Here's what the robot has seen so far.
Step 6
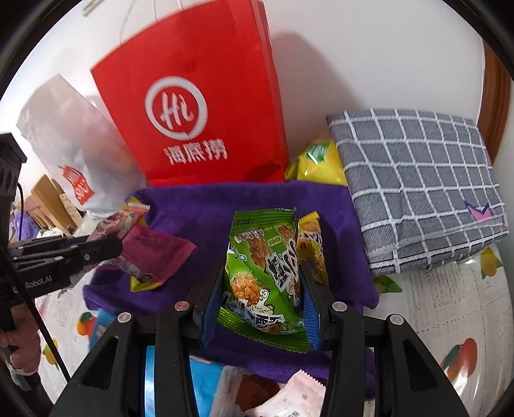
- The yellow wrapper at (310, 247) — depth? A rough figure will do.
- 153mm.
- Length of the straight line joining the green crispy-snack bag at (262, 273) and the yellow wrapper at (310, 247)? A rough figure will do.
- 70mm.
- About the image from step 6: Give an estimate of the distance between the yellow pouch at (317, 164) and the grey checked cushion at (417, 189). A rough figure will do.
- 143mm.
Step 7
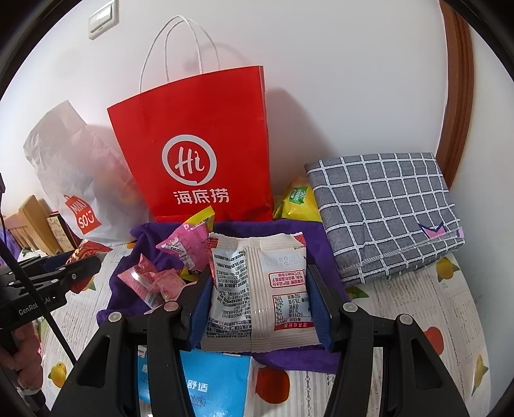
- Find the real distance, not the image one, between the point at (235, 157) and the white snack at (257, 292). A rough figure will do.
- 202mm.
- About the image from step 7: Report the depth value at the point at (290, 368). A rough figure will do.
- 184mm.
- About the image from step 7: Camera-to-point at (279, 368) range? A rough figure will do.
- 187mm.
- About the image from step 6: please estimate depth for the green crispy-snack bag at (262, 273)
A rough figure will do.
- 95mm.
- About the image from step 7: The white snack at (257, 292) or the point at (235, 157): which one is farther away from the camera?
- The point at (235, 157).
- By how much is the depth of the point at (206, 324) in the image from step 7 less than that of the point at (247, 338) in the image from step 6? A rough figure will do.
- 78mm.
